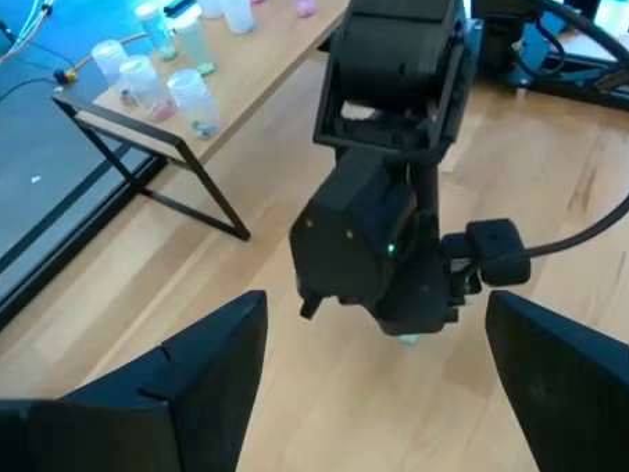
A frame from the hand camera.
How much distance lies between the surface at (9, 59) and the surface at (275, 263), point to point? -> approx 128.4 in
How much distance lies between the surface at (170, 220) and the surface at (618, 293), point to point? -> approx 21.0 in
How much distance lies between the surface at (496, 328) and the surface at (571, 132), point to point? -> approx 22.6 in
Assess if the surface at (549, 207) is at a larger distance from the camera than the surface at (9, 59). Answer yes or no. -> no
